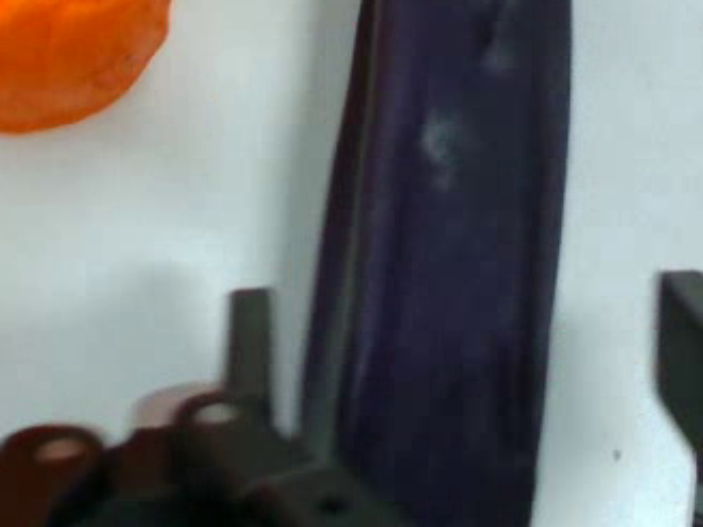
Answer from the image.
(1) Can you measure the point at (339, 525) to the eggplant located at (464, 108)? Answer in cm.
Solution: 11.3 cm
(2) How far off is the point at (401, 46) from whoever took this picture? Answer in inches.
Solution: 8.4 in
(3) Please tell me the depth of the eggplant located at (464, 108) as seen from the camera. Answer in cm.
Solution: 21.4 cm
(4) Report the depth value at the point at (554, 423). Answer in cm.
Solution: 23.8 cm
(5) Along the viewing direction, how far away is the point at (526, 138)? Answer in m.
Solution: 0.218 m
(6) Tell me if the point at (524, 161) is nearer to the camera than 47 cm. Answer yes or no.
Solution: Yes
